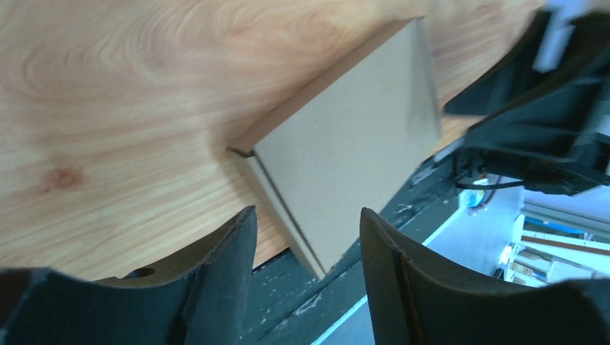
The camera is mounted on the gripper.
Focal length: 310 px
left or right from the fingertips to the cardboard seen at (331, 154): right
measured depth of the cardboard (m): 0.23
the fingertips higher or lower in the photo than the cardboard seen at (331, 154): lower
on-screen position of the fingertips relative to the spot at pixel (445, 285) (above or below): above
